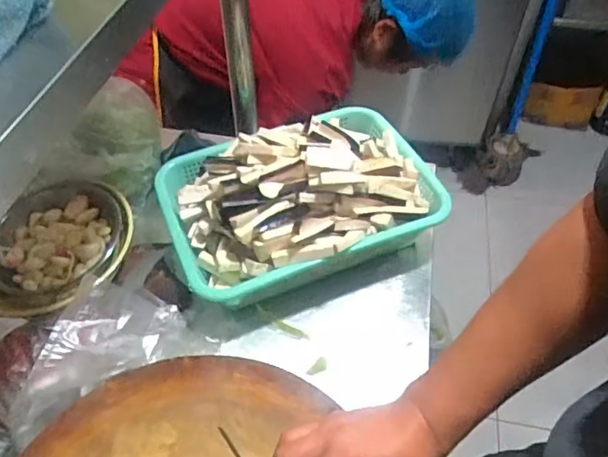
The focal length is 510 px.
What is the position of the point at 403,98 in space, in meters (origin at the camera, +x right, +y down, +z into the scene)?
(0.319, -0.421, 1.630)

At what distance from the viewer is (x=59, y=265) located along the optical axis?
2.063 ft

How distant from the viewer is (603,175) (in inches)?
14.33

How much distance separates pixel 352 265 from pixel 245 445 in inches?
10.73

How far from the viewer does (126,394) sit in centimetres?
51.7

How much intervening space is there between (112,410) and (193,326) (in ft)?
0.471

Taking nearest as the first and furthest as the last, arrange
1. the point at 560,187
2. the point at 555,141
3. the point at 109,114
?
the point at 109,114
the point at 560,187
the point at 555,141

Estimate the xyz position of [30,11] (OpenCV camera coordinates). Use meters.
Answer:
(-0.183, -0.146, 0.334)

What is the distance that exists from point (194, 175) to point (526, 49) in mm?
1375

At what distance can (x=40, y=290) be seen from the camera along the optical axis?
0.614m

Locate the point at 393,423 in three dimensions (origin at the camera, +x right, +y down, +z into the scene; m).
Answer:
(0.074, 0.160, 0.434)

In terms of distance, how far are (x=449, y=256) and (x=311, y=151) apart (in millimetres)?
1224

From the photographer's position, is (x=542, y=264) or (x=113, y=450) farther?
(x=113, y=450)

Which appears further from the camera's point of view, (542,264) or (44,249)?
(44,249)

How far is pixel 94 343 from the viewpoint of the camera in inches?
20.22

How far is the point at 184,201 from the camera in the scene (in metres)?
0.644

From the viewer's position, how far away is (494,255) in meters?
1.721

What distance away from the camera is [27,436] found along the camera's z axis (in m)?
0.501

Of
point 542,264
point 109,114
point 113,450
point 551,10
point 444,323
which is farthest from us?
point 551,10

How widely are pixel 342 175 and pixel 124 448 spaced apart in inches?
14.27

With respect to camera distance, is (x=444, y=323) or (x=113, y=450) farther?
(x=444, y=323)

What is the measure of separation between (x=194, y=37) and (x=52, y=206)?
459mm

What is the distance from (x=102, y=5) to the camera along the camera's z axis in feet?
1.682
